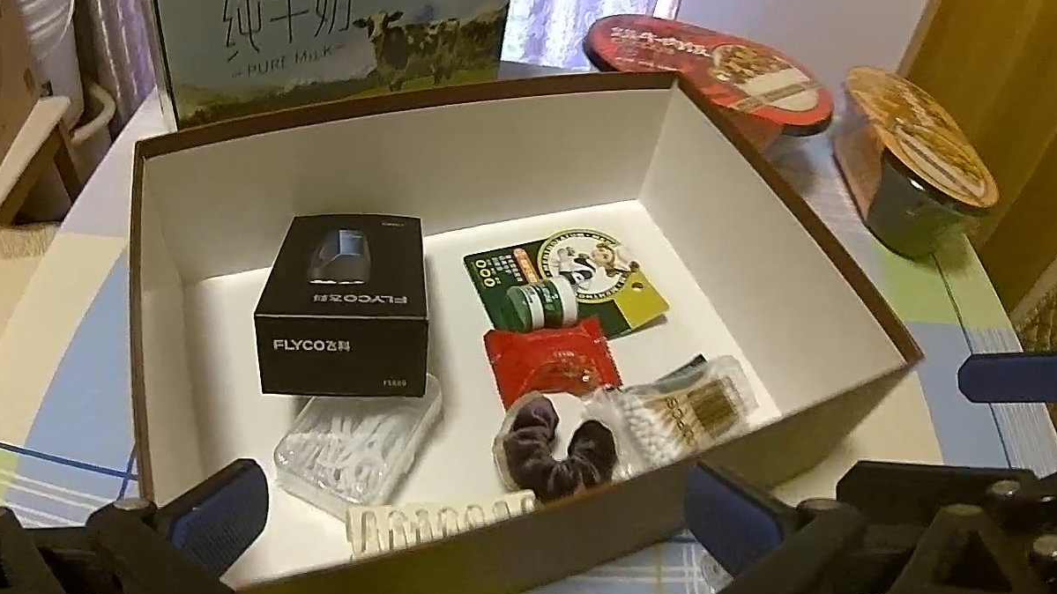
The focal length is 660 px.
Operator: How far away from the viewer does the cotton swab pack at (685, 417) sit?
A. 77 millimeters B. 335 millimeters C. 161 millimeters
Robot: B
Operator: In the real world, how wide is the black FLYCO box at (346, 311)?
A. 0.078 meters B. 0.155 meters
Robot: A
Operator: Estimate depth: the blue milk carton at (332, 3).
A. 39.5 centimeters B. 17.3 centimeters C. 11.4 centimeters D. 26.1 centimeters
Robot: A
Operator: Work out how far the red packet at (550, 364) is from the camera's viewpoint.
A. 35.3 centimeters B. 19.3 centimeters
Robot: A
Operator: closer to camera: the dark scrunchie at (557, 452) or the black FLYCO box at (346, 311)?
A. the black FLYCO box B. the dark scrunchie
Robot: A
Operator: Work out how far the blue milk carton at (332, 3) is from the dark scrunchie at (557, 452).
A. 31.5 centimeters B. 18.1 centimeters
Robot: A
